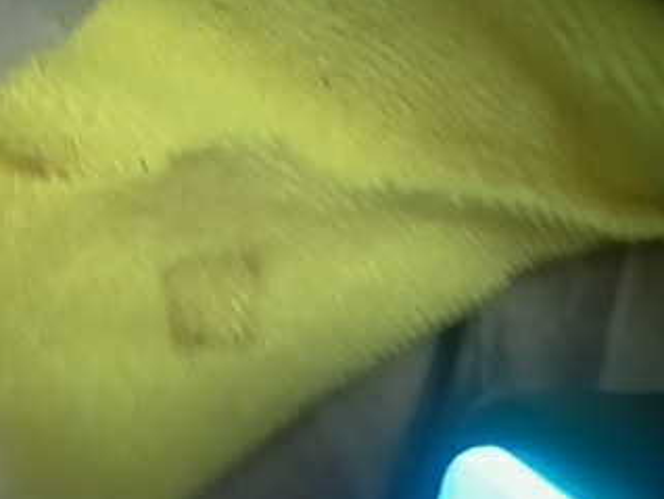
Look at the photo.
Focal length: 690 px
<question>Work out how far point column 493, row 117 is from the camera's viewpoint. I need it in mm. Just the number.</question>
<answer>107</answer>
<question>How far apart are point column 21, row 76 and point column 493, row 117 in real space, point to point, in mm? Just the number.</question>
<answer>71</answer>
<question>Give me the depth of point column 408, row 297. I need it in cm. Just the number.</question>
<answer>12.0</answer>
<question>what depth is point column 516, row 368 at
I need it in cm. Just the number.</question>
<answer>14.5</answer>
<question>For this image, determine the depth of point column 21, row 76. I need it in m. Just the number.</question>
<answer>0.099</answer>
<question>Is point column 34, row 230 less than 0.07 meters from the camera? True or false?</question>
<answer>false</answer>
